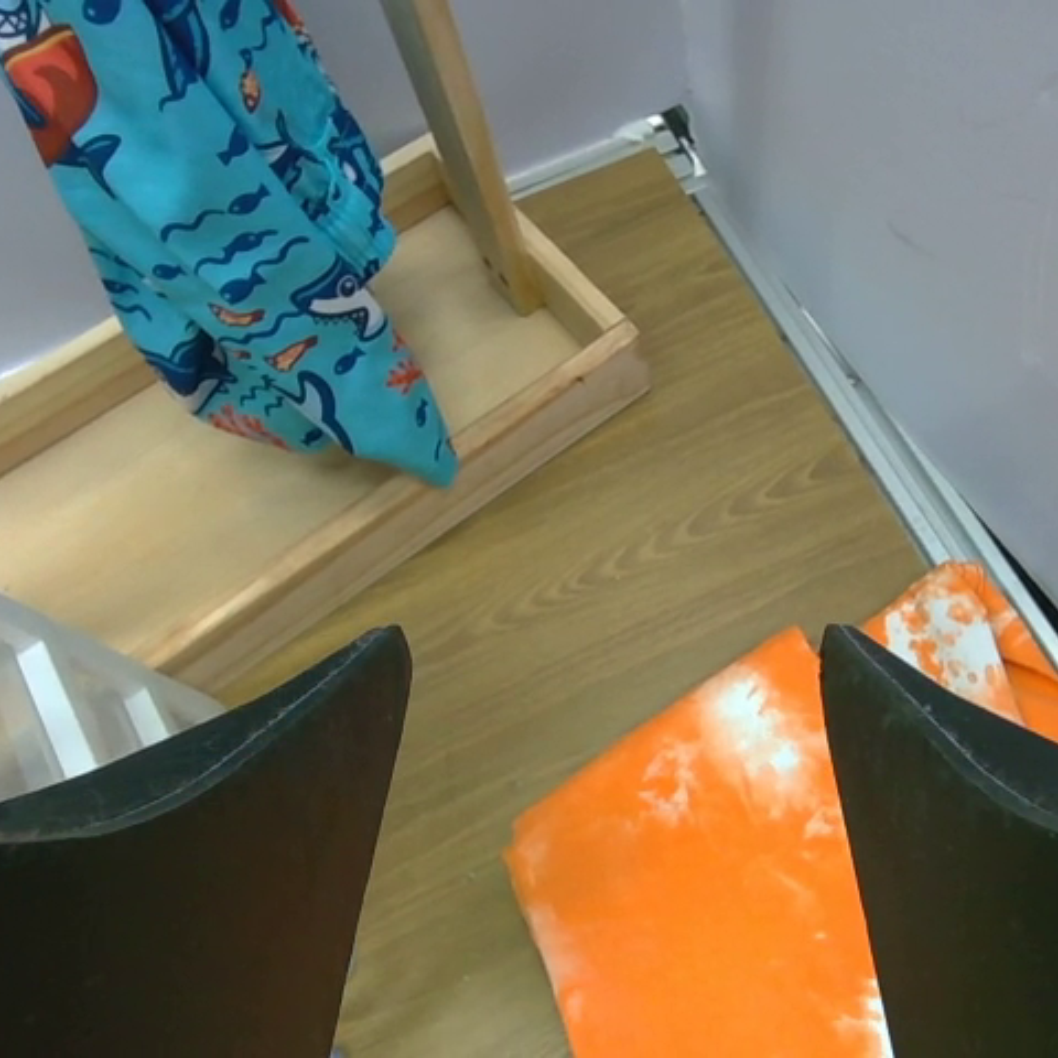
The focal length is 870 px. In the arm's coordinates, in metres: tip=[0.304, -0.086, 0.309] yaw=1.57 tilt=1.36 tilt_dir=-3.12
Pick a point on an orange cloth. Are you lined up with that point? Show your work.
Orange cloth: pixel (686, 876)
Where the gripper would land if lowered vertically: (699, 857)
Offset right in the picture ≈ -0.005 m
Offset up in the picture ≈ -0.008 m
Picture right, in the arm's axes = (cos(yaw), sin(yaw)) = (cos(1.57), sin(1.57)) = (0.001, 1.000)
Picture up, in the arm's axes = (-sin(yaw), cos(yaw)) = (-1.000, 0.001)
Move = offset right × picture right + offset up × picture up = -0.005 × (0.001, 1.000) + (-0.008) × (-1.000, 0.001) = (0.008, -0.005) m
Goal = tip + move = (0.304, -0.086) + (0.008, -0.005) = (0.312, -0.091) m
Distance to move = √(0.008² + (-0.005)²) = 0.009 m
Lined up (within 0.02 m)? 0.009 < 0.02, so yes
